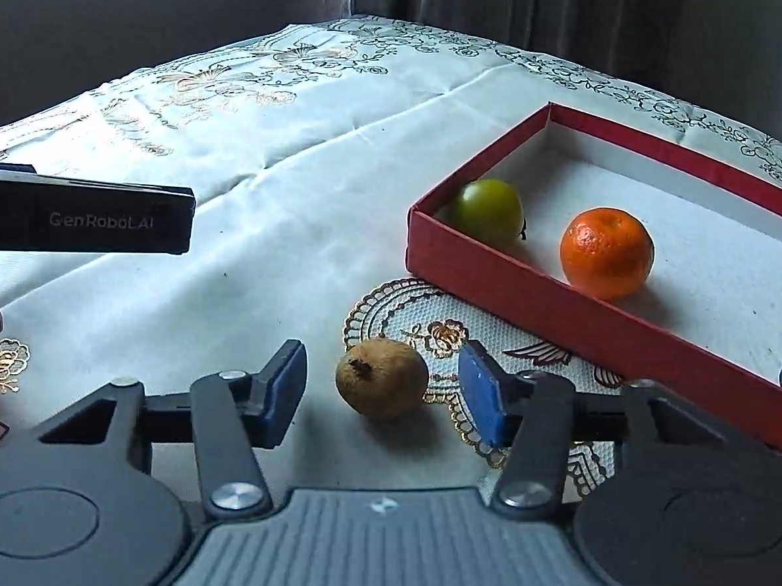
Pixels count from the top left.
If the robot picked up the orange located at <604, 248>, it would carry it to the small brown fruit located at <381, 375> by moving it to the left in the frame.
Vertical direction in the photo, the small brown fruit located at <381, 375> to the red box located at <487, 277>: up.
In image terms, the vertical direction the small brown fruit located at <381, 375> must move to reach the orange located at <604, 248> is up.
